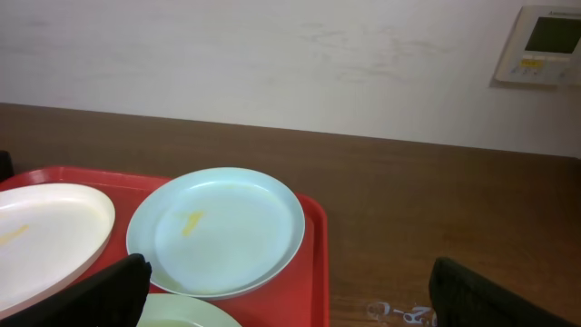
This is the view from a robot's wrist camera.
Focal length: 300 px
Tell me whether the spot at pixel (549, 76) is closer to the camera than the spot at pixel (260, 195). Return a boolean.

false

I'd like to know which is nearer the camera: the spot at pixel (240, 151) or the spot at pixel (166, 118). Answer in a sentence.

Comparing how far the spot at pixel (240, 151) and the spot at pixel (166, 118) are from the camera, the nearer is the spot at pixel (240, 151).

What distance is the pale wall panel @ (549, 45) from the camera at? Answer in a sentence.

The range from the camera to the pale wall panel @ (549, 45) is 50.3 centimetres.

